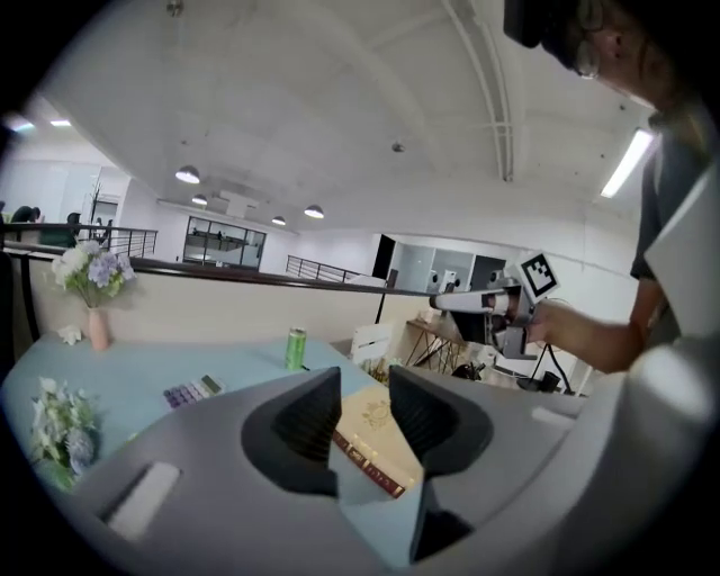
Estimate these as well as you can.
(1) What's the distance to the spot at pixel <262, 208> from the camera position (m)? No need to be exact.
Solution: 5.5 m
(2) Which one is less deep in the scene, the spot at pixel <479, 270> or the spot at pixel <298, 313>?
Solution: the spot at pixel <298, 313>
(3) Let me know the depth of the spot at pixel <275, 369>. I need it in m. No need to be exact.
Solution: 0.5 m
(4) Report the depth value at the spot at pixel <345, 330>. I need it in m. No need to be exact.
Solution: 1.0 m
